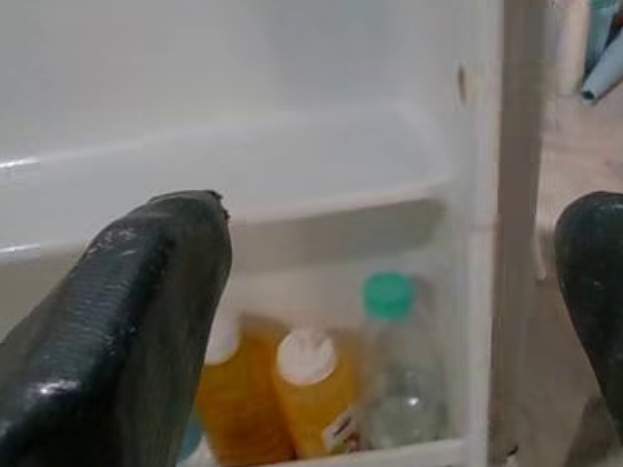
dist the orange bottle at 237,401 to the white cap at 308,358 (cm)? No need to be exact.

Straight line: 6 centimetres.

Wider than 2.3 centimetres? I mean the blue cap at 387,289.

yes

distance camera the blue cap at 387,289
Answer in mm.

I'd estimate 433 millimetres.

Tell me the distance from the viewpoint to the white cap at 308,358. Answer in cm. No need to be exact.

Looks like 46 centimetres.

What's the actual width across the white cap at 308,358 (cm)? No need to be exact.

About 4 centimetres across.

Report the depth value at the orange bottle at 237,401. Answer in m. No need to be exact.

That's 0.47 metres.

